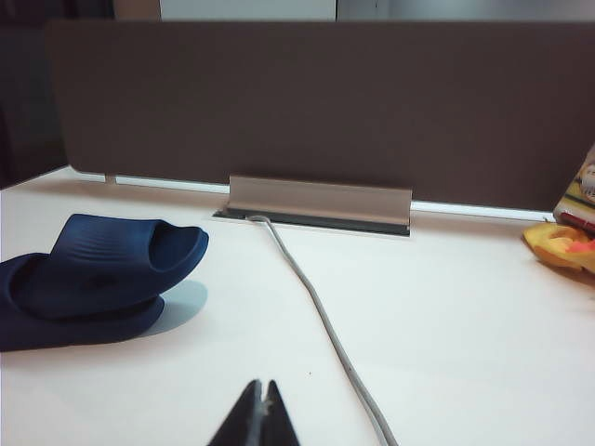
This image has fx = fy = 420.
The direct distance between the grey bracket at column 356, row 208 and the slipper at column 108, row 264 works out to 50 cm.
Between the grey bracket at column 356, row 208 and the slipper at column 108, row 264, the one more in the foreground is the slipper.
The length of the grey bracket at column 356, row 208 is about 37 cm.
